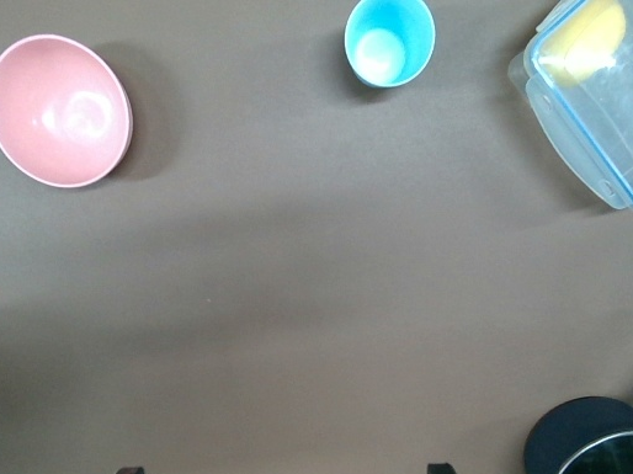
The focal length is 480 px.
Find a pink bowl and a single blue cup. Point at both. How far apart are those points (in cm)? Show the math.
Pink bowl: pixel (60, 111), depth: about 47.9 cm
Single blue cup: pixel (388, 41), depth: about 46.7 cm
Difference across the image: about 33.7 cm
Depth difference = 47.9 - 46.7 = 1.2 cm
Straight-line distance = sqrt(difference across the image^2 + depth difference^2) = sqrt(33.7^2 + 1.2^2) = 33.7 cm
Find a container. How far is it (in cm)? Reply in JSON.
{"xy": [620, 100], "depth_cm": 42.8}
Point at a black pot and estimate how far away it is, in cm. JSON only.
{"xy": [616, 473], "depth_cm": 52.2}
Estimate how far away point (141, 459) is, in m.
0.61
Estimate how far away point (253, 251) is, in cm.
53.3
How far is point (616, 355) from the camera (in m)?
0.56
